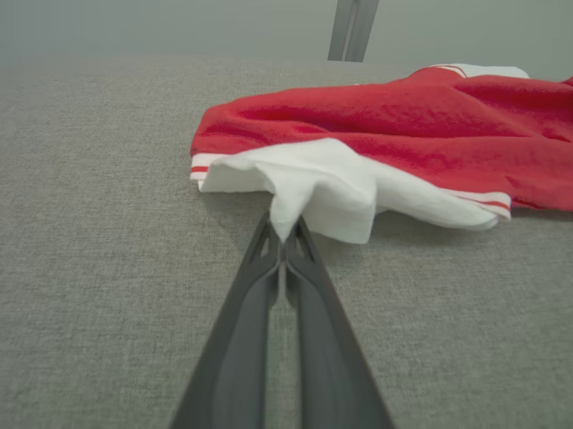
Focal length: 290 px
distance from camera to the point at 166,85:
9.7 inches.
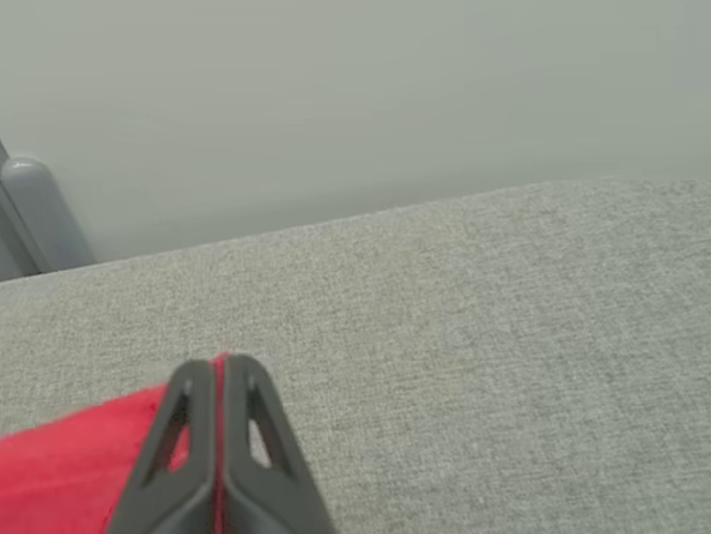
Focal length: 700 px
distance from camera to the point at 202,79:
19.7 inches.
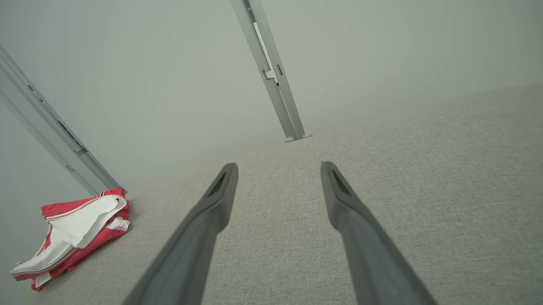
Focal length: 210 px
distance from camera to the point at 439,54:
23.1 inches.
